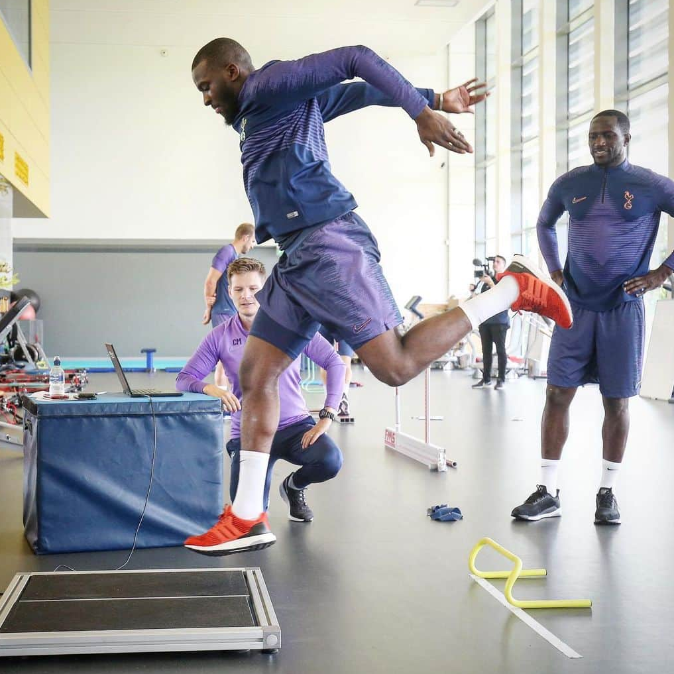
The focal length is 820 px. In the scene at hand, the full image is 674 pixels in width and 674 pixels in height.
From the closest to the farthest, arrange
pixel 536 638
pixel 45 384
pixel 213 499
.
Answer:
pixel 536 638
pixel 213 499
pixel 45 384

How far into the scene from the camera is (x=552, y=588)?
2.41m

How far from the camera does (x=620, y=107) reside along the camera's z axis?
10.3 meters

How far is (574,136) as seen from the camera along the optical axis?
11724 millimetres

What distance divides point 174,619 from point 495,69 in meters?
14.0

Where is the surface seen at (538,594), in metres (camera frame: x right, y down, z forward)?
(0.58, 0.74, 2.35)

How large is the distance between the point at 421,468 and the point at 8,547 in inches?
92.8

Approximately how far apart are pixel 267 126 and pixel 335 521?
1.72 metres

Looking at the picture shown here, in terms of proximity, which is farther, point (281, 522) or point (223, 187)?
point (223, 187)

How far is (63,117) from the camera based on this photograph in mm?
15129

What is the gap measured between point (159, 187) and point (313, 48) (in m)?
3.89

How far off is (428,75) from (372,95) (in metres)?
14.7

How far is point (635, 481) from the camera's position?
4.09 m

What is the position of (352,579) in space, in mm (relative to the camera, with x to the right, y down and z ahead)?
(49, 742, 2502)

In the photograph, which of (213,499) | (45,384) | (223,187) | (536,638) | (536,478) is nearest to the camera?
(536,638)

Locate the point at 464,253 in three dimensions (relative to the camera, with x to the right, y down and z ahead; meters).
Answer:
(2.49, -1.63, 15.94)

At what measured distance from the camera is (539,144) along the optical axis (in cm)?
1206

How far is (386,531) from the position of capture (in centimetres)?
313

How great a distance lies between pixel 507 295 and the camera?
94.1 inches

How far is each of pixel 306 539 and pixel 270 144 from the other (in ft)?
4.89

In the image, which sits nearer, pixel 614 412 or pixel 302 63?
pixel 302 63

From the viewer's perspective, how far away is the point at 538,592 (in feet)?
7.77
